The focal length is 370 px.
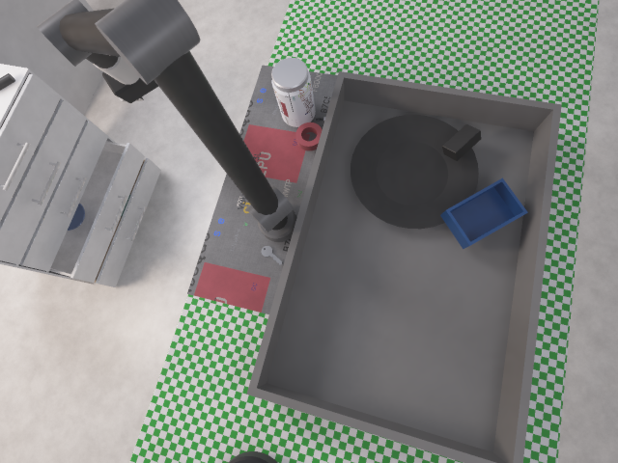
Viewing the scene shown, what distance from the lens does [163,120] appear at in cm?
175.1

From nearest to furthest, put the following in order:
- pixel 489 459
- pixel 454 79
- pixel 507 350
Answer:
pixel 489 459
pixel 507 350
pixel 454 79

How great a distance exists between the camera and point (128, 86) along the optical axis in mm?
630

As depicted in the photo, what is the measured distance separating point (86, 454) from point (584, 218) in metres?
2.064

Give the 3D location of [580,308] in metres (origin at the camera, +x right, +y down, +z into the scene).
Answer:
(0.972, 0.275, 1.334)

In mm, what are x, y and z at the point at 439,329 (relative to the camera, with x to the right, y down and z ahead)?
(224, 168, 638)

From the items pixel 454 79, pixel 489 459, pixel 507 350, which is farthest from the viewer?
pixel 454 79

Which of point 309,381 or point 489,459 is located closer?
point 489,459

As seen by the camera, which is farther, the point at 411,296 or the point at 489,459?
the point at 411,296

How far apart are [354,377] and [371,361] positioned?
3.9 cm

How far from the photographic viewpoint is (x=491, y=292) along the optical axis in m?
0.646

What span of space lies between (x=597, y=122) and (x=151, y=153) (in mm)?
1910

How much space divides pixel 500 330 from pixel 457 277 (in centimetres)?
10.9

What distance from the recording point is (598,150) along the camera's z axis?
1.488 metres

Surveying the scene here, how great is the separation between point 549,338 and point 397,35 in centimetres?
67.6

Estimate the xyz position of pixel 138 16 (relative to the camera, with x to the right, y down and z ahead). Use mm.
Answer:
(-132, -166, 288)

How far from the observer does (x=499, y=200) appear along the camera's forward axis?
0.666m

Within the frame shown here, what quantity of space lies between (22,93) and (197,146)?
2.256ft

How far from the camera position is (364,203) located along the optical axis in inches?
27.39

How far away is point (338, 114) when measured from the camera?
0.749 meters

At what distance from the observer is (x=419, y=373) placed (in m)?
0.622

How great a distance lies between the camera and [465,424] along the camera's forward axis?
1.950 ft
